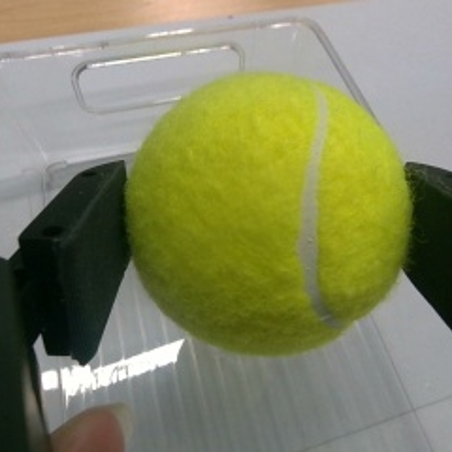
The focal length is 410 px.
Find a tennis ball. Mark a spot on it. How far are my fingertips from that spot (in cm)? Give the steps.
Where the fingertips would meet: pixel (255, 208), depth: about 10.8 cm
Tennis ball: pixel (268, 206), depth: about 8.3 cm
Forward = object depth - fingertip depth = 8.3 - 10.8 = -2.5 cm
Right of the fingertips: about 0.2 cm
Down from the fingertips: about 0.1 cm
Straight-line distance = sqrt(forward^2 + right^2 + down^2) = sqrt((-2.5)^2 + 0.2^2 + 0.1^2) = 2.5 cm
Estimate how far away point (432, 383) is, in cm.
19.4
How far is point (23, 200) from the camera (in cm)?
22.9
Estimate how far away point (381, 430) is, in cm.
18.3
